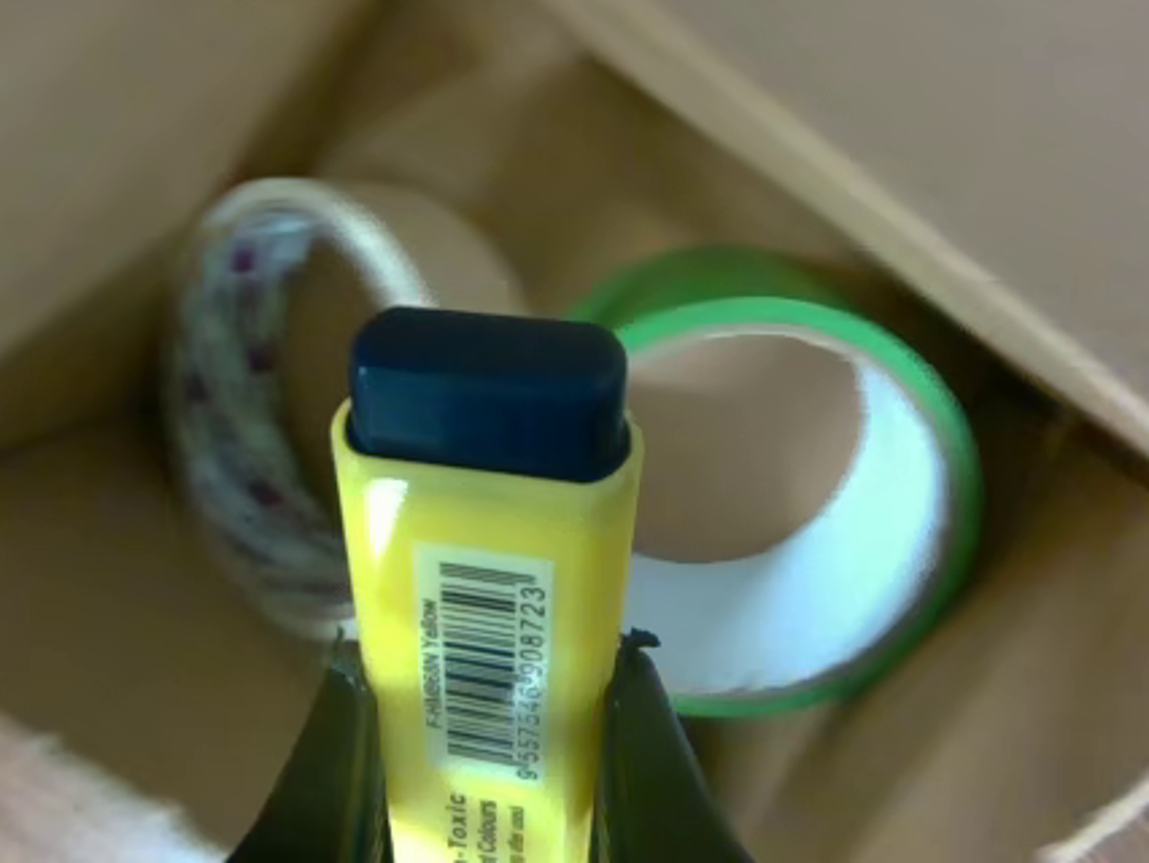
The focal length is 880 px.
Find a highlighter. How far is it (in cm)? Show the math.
Pixel: (484, 432)
Edges: (351, 585), (624, 585)
Apparent size = 624 - 351 = 273 px
True size ≈ 2.3 cm
Distance = focal length · true size / apparent size = 880 · 2.3 / 273 = 7.4 cm
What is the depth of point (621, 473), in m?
0.07
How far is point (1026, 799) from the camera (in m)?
0.14
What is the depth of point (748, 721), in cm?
19.7
